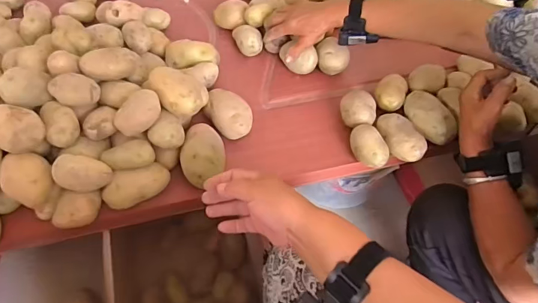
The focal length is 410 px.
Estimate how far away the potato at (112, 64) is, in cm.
65.0
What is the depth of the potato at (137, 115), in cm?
59.9
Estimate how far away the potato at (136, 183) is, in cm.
58.8
